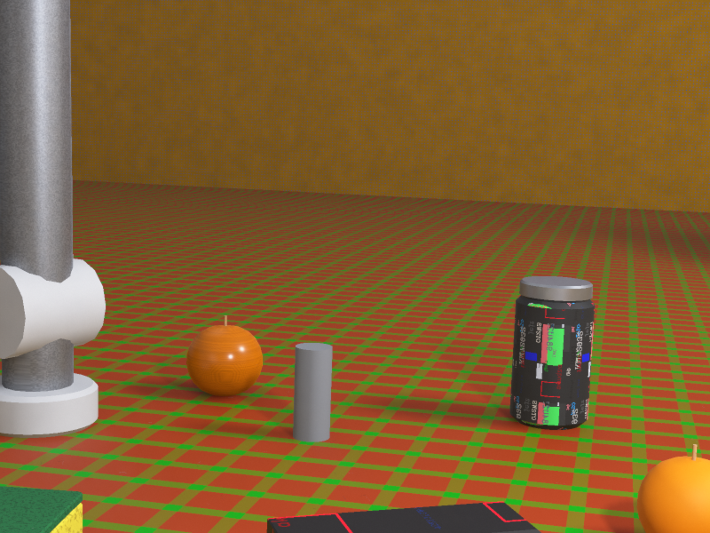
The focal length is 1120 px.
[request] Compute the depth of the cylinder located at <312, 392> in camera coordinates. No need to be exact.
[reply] about 37 inches
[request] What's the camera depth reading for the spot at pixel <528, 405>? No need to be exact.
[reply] about 40 inches
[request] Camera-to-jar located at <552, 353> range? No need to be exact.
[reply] about 39 inches
